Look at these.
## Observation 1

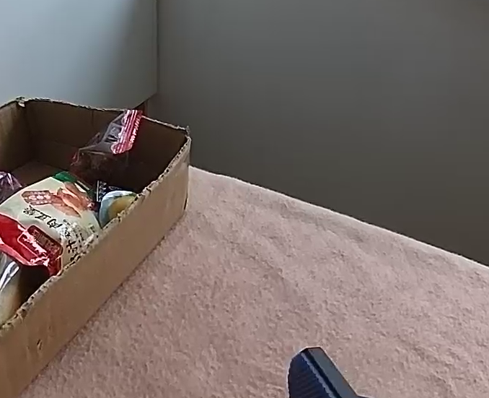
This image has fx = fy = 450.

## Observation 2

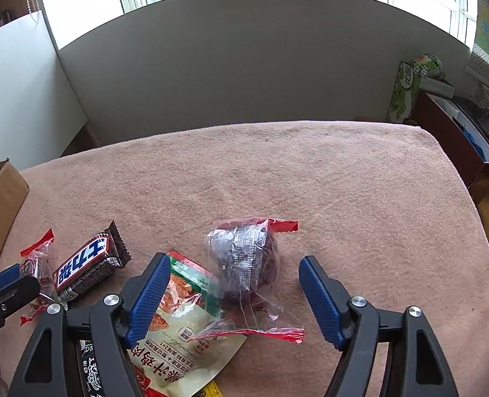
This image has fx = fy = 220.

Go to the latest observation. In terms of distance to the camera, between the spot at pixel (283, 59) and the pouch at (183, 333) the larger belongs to the spot at pixel (283, 59).
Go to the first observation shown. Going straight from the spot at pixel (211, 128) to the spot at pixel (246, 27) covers 21 cm.
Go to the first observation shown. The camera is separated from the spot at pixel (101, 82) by 64 cm.
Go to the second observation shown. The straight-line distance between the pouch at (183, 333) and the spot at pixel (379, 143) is 23 cm.
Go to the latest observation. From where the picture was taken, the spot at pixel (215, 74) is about 54 cm away.
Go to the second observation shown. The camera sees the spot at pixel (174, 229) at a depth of 15 cm.
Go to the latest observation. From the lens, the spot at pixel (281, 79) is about 55 cm away.
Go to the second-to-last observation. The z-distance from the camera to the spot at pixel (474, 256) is 77 cm.
